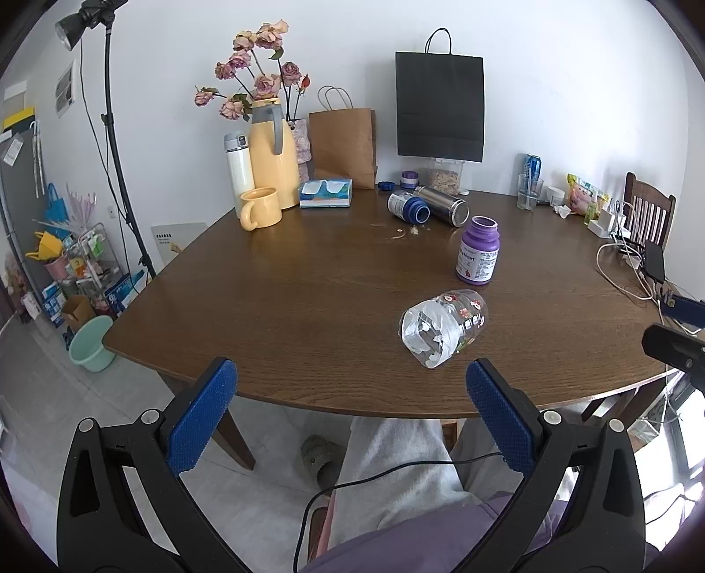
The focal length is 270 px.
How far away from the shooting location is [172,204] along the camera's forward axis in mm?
1050

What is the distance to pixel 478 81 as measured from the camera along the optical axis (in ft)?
1.737

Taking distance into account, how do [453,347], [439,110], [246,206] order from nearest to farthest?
[453,347] < [246,206] < [439,110]

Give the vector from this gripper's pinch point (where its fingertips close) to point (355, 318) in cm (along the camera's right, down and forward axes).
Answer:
(0.7, 1.5, 22.5)

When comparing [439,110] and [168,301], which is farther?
[439,110]

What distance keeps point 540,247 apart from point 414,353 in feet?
1.474

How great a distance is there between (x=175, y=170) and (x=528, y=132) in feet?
4.604

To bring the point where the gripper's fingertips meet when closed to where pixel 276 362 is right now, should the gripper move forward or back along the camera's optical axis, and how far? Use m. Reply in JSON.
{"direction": "forward", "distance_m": 0.170}

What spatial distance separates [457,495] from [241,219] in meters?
0.626

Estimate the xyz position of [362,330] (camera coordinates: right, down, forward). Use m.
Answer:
(0.016, 0.062, 0.338)

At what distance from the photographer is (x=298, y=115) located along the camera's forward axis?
78.0 centimetres

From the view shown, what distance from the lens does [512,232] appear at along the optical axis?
1.839 feet

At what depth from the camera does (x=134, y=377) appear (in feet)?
3.511

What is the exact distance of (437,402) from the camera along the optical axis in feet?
0.816

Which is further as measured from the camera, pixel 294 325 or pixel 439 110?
pixel 439 110

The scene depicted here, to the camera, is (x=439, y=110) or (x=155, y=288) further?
(x=439, y=110)

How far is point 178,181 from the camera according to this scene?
98.0 centimetres

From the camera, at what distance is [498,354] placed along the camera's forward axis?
289mm

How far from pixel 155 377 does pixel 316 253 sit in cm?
127.1

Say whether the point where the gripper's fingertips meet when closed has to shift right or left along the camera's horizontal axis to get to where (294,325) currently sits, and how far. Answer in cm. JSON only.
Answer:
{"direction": "left", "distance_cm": 7.2}

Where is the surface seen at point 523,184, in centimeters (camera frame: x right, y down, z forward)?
(54.2, -29.9, 68.5)

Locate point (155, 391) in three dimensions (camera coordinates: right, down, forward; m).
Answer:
(-0.982, 0.560, 1.028)

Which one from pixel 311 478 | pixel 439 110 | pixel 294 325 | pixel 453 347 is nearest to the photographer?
pixel 453 347

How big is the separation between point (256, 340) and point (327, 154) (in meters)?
0.680

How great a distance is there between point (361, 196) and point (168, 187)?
0.927 m

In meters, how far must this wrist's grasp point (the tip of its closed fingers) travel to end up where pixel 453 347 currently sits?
0.171

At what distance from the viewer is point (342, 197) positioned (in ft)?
2.200
